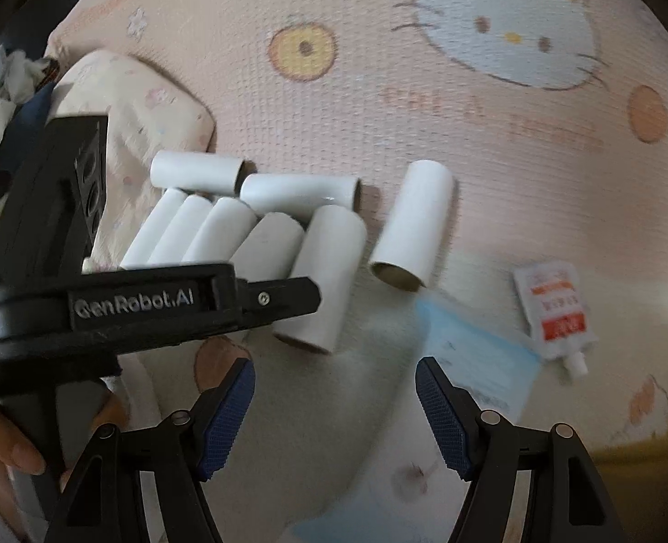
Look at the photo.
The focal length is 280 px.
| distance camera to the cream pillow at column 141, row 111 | 22.5 cm |
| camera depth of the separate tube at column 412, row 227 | 18.0 cm |
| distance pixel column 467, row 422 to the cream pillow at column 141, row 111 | 38.1 cm |
